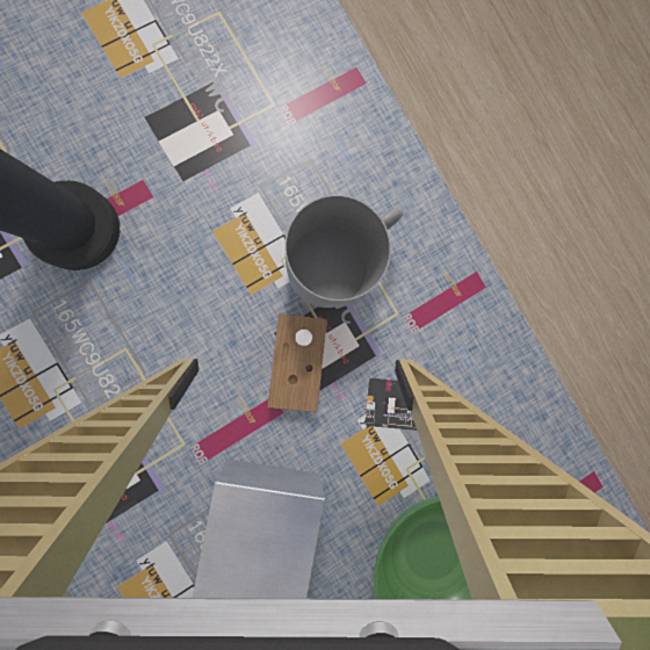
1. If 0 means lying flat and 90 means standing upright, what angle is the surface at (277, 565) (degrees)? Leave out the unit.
0
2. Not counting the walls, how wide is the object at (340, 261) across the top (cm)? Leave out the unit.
9
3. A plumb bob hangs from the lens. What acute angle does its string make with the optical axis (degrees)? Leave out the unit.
6
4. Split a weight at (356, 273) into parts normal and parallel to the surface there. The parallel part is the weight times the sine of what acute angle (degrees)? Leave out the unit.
0
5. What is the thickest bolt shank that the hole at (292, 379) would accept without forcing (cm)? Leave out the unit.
1
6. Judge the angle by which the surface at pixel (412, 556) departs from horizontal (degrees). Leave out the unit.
0
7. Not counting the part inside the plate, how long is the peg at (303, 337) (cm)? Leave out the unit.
4
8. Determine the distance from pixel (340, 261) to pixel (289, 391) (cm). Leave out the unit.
15
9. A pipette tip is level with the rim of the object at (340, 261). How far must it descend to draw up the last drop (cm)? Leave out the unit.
9
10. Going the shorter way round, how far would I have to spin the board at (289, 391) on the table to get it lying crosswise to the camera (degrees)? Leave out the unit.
84
